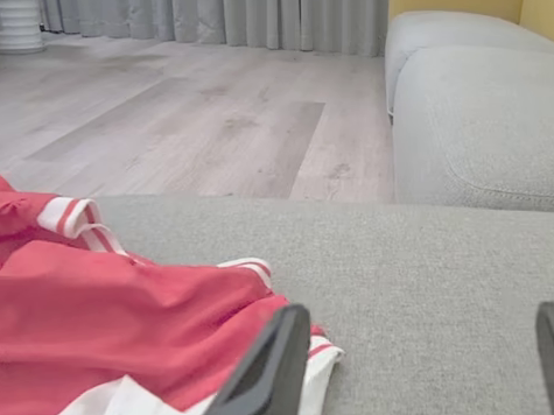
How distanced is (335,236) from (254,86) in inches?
93.81

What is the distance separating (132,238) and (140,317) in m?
0.160

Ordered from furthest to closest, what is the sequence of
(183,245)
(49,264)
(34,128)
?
(34,128) > (183,245) > (49,264)

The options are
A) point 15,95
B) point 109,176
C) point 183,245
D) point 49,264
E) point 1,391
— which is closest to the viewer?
point 1,391

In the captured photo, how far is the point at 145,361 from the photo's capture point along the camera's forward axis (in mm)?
243

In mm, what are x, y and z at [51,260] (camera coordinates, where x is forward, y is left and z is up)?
(265, 91, -23)

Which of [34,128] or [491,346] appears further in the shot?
[34,128]

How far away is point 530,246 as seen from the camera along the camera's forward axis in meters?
0.363

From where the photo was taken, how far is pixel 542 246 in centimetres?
36.2

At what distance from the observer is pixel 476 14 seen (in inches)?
105.08

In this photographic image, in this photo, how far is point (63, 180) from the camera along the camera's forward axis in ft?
5.291

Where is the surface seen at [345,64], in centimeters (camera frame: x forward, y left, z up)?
(335.2, -39.8, 80.8)

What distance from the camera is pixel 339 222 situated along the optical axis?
1.386ft

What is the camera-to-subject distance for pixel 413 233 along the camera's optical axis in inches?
15.55

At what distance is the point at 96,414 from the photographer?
215 mm

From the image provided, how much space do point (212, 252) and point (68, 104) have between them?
2100 millimetres

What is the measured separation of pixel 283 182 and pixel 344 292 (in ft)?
4.163

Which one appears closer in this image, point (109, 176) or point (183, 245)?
point (183, 245)

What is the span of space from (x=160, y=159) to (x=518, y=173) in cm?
129.1

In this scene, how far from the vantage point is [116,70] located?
2.930m

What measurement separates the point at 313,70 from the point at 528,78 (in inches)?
83.75

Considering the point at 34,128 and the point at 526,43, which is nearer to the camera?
the point at 526,43

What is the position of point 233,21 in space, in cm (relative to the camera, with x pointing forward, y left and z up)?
(377.3, 23.3, 111.8)
